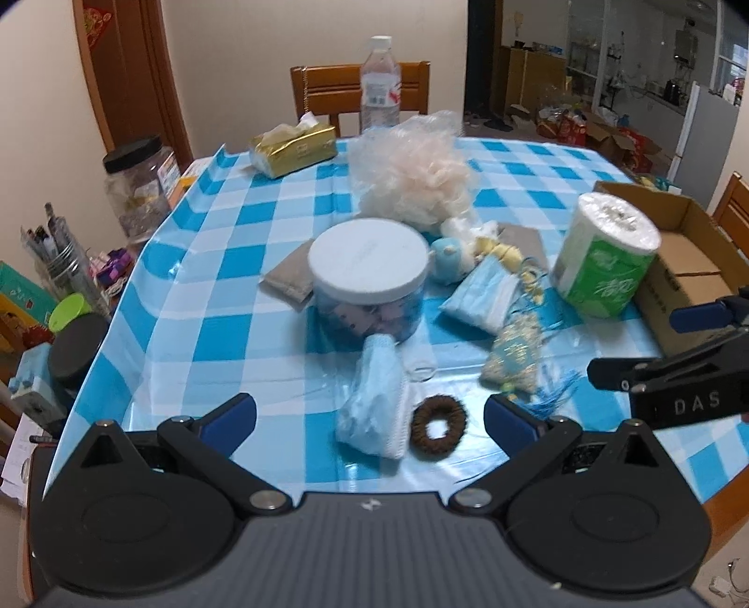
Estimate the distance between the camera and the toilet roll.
10.2 inches.
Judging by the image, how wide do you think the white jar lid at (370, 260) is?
3.7 inches.
